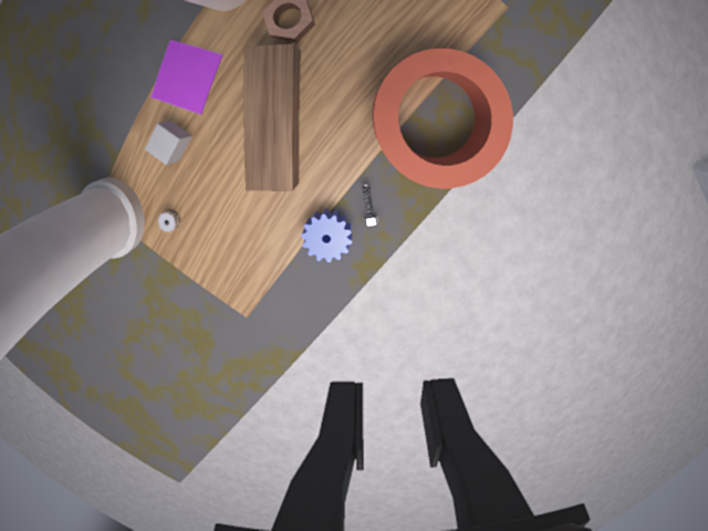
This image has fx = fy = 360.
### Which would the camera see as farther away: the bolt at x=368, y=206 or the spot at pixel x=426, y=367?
The spot at pixel x=426, y=367.

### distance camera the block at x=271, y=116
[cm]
27.5 centimeters.

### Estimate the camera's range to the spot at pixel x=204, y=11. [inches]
10.3 inches.

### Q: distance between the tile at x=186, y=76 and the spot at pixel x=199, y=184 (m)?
0.108 meters.

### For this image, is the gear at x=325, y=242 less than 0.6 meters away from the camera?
Yes.

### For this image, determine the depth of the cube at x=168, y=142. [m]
0.288 meters.

